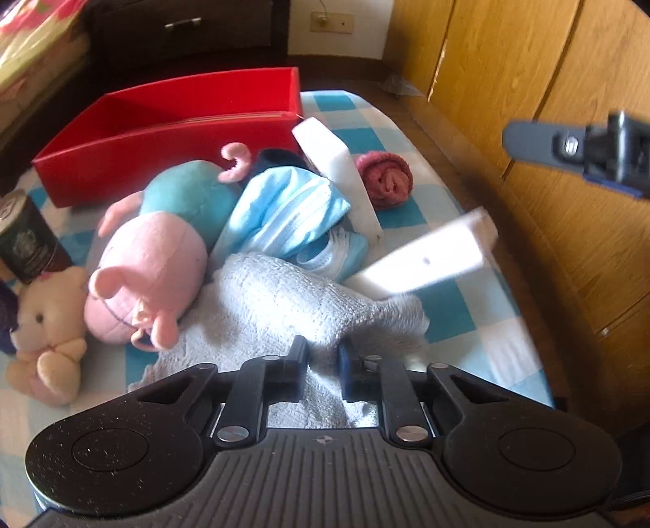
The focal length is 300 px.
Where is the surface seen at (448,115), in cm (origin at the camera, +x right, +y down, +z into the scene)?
(36.0, -46.3, 74.5)

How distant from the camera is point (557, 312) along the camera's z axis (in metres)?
0.49

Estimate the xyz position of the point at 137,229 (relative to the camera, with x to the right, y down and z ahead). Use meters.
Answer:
(-0.109, -0.027, 0.152)

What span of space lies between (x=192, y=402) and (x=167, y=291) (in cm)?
10.2

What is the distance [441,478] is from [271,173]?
17.1 centimetres

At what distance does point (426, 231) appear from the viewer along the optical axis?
274 mm

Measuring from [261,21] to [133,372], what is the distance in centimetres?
79.2

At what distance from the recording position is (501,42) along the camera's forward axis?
45.0 cm

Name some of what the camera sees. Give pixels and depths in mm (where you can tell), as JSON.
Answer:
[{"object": "table", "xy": [455, 325], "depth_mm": 224}, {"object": "grey towel", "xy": [284, 309], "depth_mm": 151}, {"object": "dark can", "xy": [27, 240]}]

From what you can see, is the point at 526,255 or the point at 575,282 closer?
the point at 575,282

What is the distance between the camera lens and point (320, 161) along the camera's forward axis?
175 millimetres

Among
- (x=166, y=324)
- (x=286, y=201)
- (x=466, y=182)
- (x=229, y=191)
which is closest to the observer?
(x=166, y=324)

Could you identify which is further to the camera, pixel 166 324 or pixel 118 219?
pixel 118 219

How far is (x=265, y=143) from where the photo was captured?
0.728 feet

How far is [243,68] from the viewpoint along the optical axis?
2.155 ft

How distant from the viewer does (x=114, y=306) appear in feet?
0.47

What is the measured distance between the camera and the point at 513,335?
0.22 m

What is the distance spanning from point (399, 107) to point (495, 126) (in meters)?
0.50
